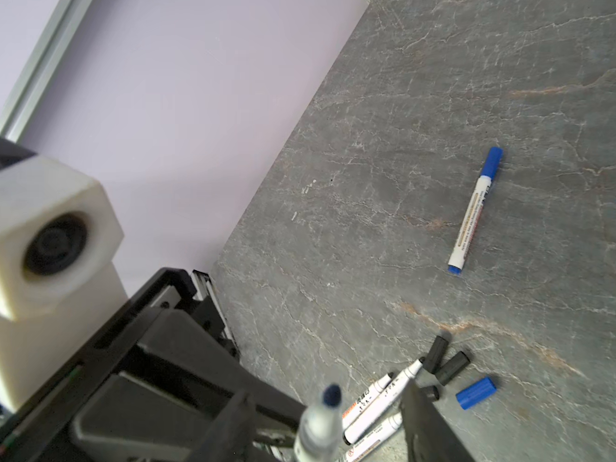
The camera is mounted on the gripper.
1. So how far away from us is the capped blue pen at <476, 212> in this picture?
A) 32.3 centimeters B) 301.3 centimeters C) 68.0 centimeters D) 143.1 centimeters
A
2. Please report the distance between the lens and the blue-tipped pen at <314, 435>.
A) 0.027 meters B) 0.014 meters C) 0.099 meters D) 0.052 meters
C
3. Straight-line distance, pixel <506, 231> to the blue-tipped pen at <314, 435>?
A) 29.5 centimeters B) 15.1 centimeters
A
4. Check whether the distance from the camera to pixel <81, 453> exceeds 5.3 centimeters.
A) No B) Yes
B
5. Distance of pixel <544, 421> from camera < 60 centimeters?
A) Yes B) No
A
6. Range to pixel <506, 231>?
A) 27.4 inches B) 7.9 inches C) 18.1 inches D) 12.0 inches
D
